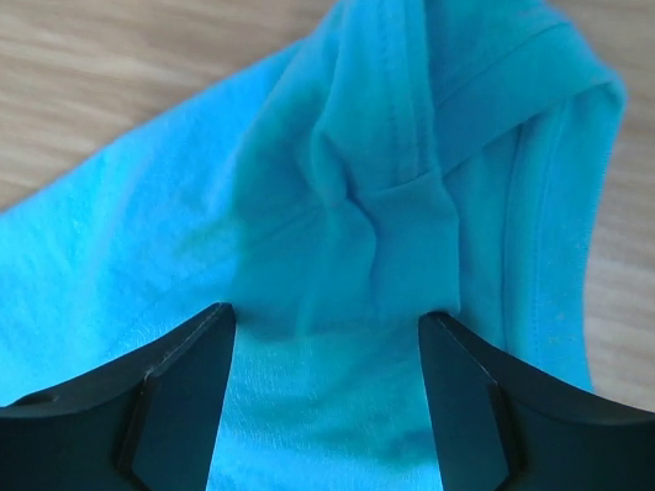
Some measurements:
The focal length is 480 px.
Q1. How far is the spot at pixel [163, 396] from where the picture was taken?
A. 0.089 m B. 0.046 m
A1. A

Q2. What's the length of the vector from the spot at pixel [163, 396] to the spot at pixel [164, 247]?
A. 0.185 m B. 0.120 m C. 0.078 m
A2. C

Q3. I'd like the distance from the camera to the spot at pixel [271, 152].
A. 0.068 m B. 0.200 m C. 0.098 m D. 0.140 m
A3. D

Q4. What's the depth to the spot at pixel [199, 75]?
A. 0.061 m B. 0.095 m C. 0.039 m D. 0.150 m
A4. D

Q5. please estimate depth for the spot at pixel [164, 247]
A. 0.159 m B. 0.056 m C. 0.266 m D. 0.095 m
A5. A

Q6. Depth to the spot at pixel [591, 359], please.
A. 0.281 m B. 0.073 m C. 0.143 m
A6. C

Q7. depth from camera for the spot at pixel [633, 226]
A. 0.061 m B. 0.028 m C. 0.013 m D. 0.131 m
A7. D

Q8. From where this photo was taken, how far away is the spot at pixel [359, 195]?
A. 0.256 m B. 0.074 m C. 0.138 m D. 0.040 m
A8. C

